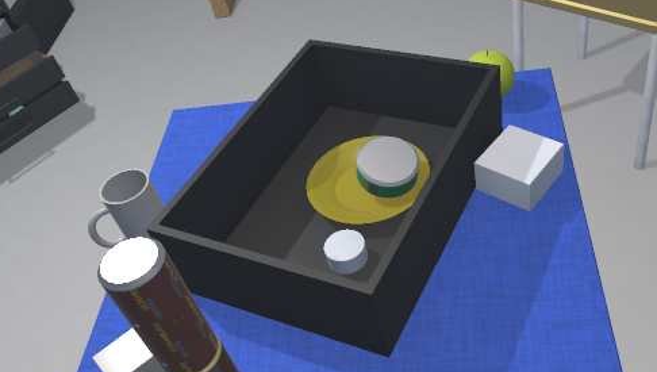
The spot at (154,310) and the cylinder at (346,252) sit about 0.36 m from each other.
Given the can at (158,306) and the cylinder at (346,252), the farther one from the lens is the cylinder.
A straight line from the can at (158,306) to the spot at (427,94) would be 0.58 m long.
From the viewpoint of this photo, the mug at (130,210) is 0.93 m away.
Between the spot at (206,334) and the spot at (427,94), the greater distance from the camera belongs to the spot at (427,94).
